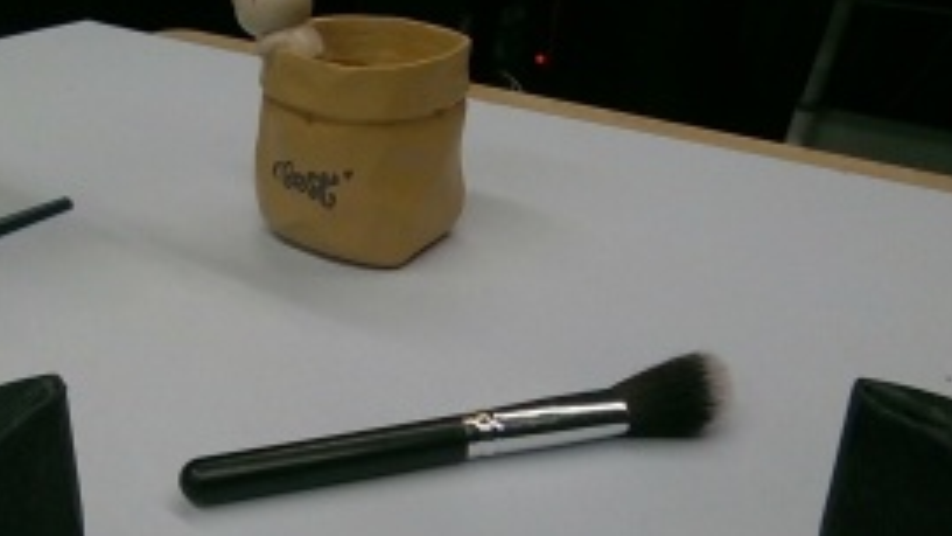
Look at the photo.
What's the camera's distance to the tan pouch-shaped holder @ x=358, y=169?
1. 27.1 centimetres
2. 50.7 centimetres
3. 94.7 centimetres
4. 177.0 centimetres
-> 1
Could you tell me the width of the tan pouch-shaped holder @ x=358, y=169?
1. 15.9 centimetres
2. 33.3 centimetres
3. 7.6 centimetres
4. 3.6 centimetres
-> 3
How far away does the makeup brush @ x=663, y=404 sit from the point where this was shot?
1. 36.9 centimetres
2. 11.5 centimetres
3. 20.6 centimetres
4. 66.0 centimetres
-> 3
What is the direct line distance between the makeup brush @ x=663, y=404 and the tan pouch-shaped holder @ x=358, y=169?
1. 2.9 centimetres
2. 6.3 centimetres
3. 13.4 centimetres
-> 3
